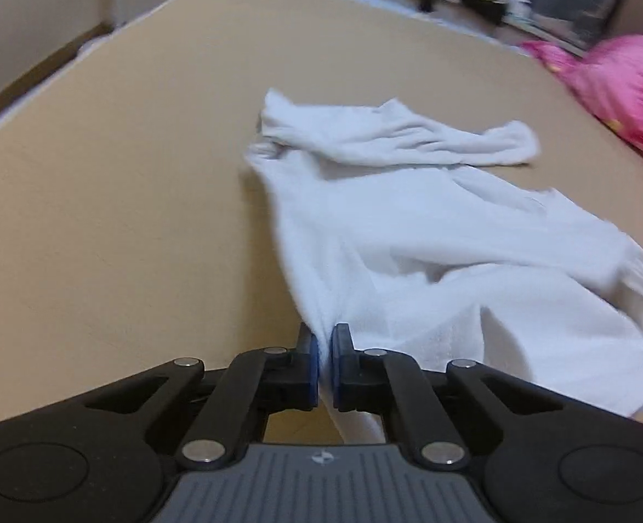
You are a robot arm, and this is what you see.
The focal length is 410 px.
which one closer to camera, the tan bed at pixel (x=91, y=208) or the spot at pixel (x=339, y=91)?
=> tan bed at pixel (x=91, y=208)
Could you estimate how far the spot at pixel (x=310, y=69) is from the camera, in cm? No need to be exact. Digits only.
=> 62
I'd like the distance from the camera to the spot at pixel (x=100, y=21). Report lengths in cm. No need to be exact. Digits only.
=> 164
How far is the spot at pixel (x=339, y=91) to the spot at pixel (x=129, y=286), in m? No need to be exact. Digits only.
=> 0.44
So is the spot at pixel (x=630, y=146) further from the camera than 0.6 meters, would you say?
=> Yes
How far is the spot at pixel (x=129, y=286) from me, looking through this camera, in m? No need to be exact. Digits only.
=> 0.28
